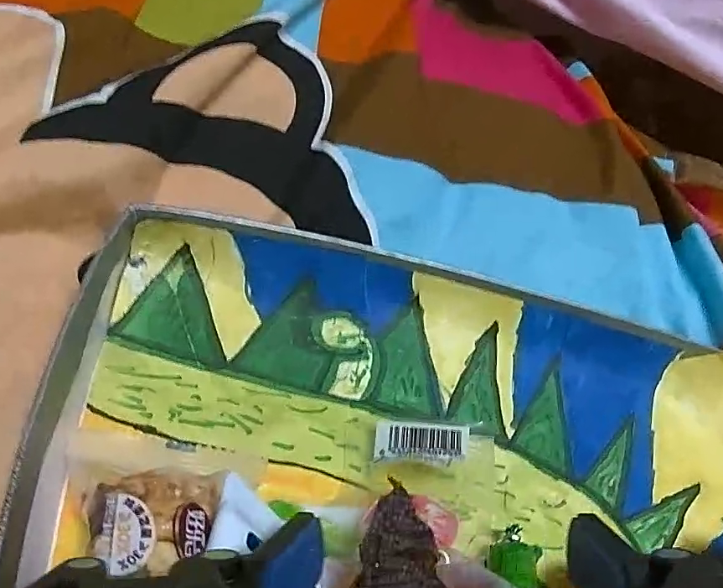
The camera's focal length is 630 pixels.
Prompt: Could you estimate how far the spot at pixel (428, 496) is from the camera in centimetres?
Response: 21.0 cm

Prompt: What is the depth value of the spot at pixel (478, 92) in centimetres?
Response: 34.7 cm

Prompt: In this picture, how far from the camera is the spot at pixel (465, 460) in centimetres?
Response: 23.3 cm

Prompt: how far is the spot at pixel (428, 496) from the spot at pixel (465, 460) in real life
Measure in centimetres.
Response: 2.9 cm

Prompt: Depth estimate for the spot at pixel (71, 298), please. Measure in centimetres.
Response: 20.6 cm

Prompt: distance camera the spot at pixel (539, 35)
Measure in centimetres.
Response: 43.8 cm

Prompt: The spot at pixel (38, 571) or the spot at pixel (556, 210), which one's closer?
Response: the spot at pixel (38, 571)

